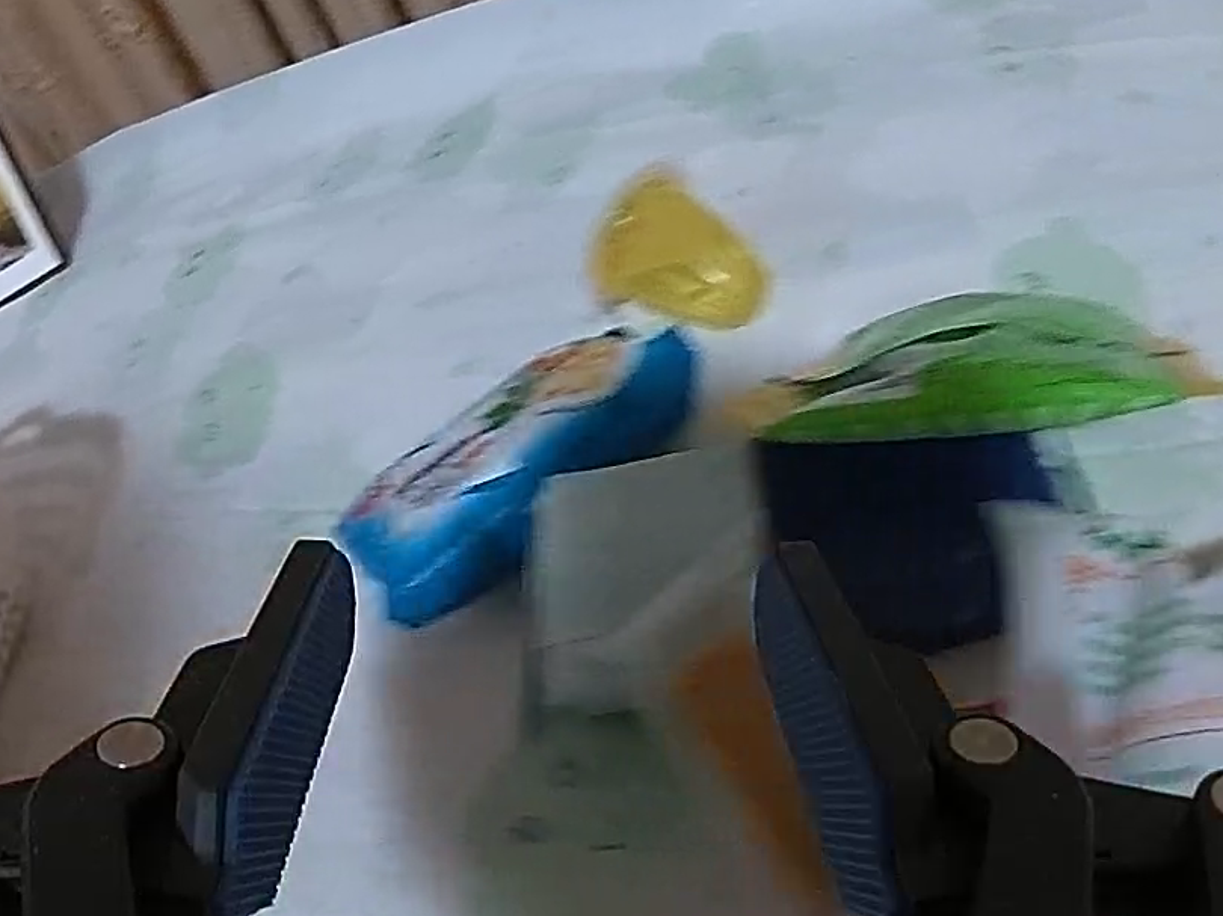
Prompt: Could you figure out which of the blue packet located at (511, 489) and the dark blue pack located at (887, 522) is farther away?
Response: blue packet

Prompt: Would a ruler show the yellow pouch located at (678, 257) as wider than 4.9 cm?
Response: Nope.

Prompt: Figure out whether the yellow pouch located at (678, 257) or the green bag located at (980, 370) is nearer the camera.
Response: green bag

